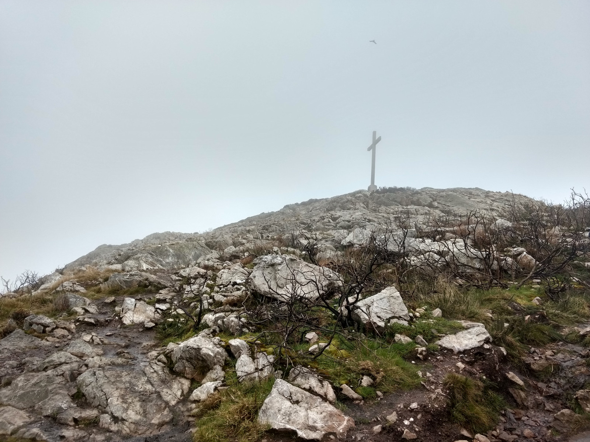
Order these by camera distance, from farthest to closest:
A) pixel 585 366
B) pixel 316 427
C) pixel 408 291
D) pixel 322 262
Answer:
pixel 322 262 > pixel 408 291 > pixel 585 366 > pixel 316 427

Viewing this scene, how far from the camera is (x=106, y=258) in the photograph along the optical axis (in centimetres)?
1458

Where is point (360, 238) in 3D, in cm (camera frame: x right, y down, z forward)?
(266, 72, 1066)

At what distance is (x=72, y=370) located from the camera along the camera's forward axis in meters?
3.87

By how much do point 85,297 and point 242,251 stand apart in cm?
518

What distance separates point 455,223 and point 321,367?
11400mm

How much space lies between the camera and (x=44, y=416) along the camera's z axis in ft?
10.2

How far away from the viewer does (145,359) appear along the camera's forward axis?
14.6ft

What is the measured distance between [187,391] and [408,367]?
10.2ft

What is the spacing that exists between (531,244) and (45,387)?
35.1ft

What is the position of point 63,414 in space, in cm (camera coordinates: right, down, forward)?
(-274, 229, 313)

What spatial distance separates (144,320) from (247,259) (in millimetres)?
4119

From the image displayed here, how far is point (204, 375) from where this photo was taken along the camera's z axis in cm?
390

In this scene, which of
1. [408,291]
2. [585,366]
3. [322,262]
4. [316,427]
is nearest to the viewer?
[316,427]

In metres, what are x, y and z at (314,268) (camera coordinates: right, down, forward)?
(0.49, 1.17, 6.51)

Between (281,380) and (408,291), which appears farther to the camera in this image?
(408,291)

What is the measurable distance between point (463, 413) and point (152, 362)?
4.28 meters

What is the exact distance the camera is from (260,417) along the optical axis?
2.87 metres

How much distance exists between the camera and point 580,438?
2.66m

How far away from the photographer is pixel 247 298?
242 inches

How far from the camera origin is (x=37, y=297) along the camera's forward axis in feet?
22.6

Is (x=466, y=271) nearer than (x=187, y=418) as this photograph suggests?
No

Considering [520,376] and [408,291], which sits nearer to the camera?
[520,376]
